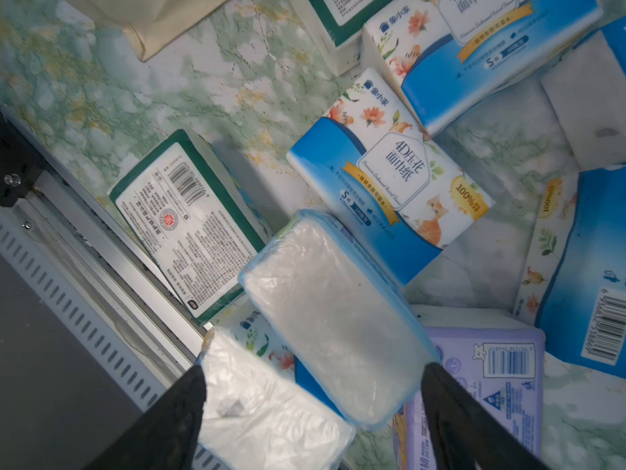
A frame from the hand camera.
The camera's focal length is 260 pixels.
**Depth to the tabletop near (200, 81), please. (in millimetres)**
273 mm.

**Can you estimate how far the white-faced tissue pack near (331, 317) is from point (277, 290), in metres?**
0.030 m.

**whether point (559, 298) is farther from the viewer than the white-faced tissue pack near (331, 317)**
Yes.

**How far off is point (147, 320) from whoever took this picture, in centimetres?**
28.8 cm.

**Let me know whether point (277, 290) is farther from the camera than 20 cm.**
No.

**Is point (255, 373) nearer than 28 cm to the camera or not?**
Yes.

